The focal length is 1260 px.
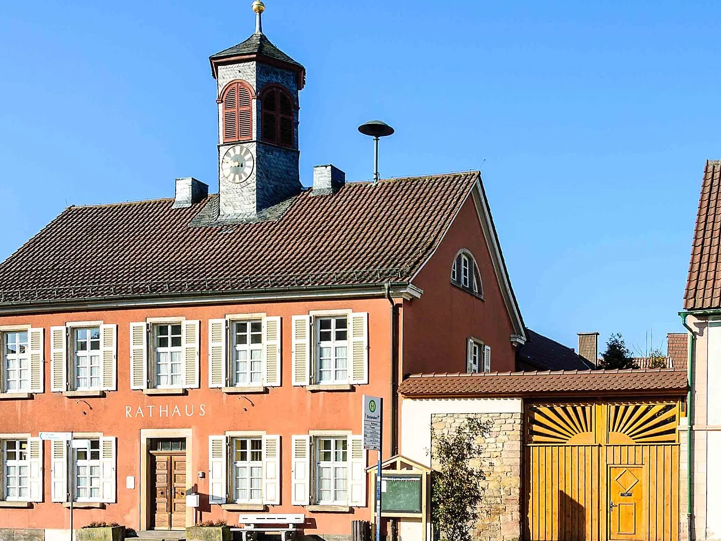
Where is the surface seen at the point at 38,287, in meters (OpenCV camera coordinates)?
(-8.15, 0.43, 32.08)

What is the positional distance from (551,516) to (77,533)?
11.7m

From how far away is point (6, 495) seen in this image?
3174 centimetres

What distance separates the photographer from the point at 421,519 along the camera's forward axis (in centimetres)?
2607

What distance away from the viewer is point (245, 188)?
3292 cm

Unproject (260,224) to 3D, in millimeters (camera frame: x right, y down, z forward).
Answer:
(-2539, -1162, 32262)

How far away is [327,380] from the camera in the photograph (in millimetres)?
28447

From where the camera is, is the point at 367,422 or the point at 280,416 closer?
the point at 367,422

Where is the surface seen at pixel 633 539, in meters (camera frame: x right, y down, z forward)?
(5.34, 5.26, 24.73)

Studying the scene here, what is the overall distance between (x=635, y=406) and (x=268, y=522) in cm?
857

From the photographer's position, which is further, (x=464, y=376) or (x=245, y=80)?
(x=245, y=80)

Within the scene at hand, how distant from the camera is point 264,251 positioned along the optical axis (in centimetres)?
3082

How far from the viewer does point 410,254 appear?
28.6 meters

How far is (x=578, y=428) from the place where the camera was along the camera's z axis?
25.3 meters

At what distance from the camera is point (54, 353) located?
3144cm

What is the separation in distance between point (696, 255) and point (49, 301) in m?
15.7

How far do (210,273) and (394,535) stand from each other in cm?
785

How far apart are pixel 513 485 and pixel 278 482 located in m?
5.78

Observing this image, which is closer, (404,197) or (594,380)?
(594,380)

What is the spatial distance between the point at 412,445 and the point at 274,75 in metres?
11.6

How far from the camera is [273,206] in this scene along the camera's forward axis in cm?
3292
